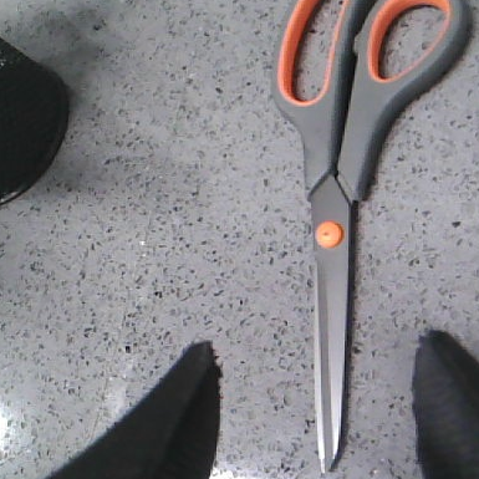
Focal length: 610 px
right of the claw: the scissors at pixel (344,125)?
yes

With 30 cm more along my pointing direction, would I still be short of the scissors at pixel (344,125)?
no

